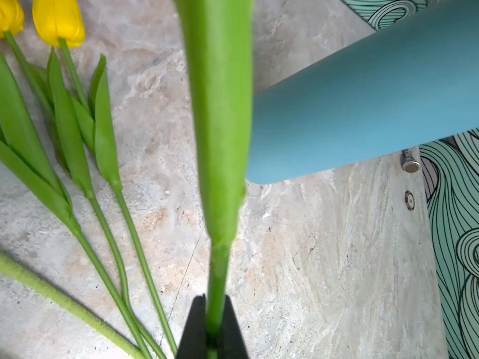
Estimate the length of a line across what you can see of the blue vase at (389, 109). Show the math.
Actual span ≈ 7.8 cm
Edge pixels: (367, 37), (402, 149)
Span in the image = √((402 - 367)² + (149 - 37)²) = 117 px
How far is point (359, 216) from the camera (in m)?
0.423
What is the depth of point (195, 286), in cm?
24.3
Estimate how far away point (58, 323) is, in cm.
18.1
